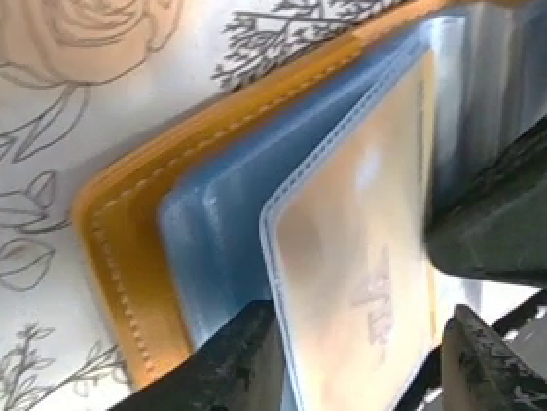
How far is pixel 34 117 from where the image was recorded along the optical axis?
11.8 cm

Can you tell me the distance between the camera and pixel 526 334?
0.266 m

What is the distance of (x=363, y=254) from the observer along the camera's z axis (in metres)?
0.164

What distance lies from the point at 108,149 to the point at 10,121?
0.63 inches

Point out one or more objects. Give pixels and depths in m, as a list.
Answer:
- credit card (366, 234): 0.163 m

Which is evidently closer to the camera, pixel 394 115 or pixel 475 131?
pixel 394 115

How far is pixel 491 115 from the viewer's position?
175 millimetres

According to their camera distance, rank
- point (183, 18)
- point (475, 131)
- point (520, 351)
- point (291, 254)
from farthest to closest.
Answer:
point (520, 351) → point (475, 131) → point (291, 254) → point (183, 18)

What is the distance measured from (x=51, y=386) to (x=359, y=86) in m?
0.074

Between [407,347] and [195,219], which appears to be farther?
[407,347]

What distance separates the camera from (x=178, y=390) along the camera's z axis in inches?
3.96

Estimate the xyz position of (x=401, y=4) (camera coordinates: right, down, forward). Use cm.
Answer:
(2.4, -3.7, 15.2)

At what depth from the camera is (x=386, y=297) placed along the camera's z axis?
179 mm

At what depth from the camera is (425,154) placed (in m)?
0.170

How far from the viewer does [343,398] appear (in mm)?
179

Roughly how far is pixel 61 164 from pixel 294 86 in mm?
41

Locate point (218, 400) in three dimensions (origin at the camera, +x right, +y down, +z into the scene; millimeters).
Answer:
(-6, 22, 97)

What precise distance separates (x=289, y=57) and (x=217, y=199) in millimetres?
27
